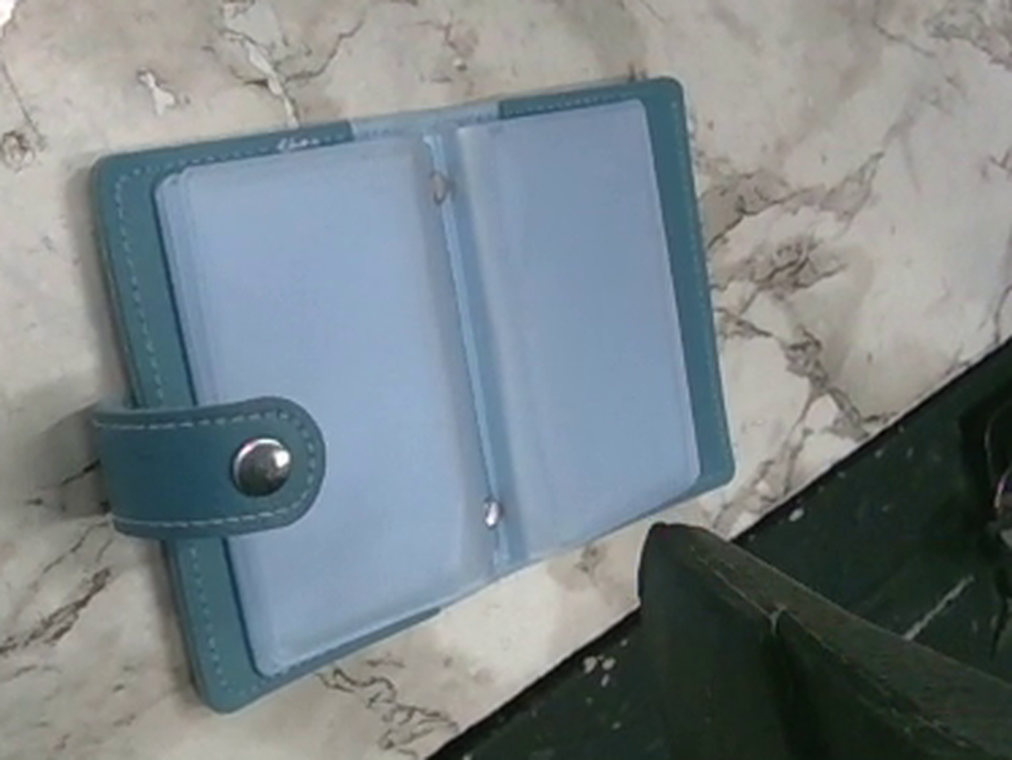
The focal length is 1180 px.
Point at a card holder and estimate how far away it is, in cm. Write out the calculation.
Position in the image: (413, 294)
Edge pixels: (369, 122), (437, 606)
Apparent size = √((437 − 369)² + (606 − 122)²) = 489 px
Physical size ≈ 10.0 cm
Depth = focal length × physical size ÷ apparent size = 1180 × 10.0 ÷ 489 = 24.1 cm
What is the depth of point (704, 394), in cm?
29.8
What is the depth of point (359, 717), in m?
0.25
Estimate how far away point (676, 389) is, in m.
0.29
